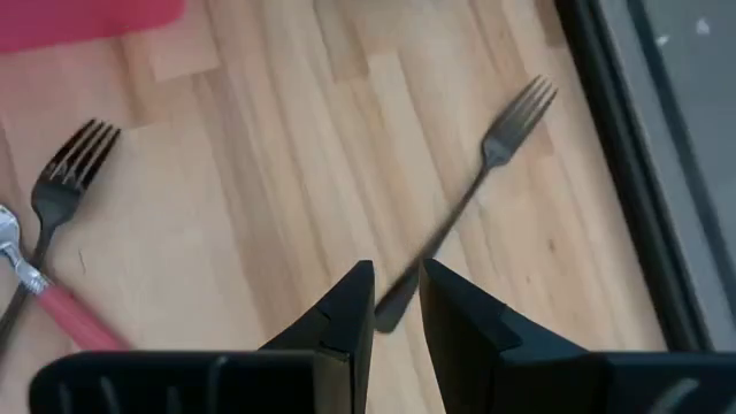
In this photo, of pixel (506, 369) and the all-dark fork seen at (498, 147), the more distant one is the all-dark fork seen at (498, 147).
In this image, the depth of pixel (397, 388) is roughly 25 cm.
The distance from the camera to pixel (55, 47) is 23 cm.
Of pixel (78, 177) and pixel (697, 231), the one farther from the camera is pixel (697, 231).
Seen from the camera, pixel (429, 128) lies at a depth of 26 cm.
